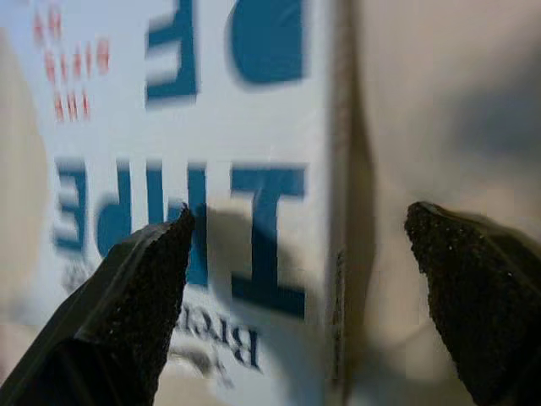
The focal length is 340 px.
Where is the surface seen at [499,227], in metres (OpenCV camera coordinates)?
(0.060, 0.007, 0.089)

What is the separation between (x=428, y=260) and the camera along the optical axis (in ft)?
0.289

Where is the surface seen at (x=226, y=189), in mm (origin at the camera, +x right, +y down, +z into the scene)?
(-14, -3, 107)

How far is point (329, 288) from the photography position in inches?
3.63

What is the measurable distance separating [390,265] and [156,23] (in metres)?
0.112

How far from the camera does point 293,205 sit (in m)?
0.094

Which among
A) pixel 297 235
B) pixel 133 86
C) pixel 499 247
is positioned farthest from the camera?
pixel 133 86

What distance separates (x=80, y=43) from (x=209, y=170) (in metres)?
0.084

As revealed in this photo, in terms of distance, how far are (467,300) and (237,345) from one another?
0.244ft

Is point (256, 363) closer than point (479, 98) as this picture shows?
No

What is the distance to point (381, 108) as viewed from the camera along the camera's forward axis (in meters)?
0.099

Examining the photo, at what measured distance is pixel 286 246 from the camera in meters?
0.097

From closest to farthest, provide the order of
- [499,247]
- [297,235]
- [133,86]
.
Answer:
1. [499,247]
2. [297,235]
3. [133,86]

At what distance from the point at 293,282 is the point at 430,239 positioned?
0.125ft

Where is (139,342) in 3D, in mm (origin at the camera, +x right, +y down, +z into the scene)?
(-26, 29, 68)

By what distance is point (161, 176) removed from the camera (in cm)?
12.5

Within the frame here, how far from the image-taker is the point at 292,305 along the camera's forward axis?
9.9 cm

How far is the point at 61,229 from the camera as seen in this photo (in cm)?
16.3

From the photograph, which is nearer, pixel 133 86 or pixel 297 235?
pixel 297 235

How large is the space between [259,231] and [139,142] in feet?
0.203

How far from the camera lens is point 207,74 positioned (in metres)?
0.110

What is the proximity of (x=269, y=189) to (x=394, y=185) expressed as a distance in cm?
3.8

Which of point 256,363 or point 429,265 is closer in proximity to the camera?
point 429,265
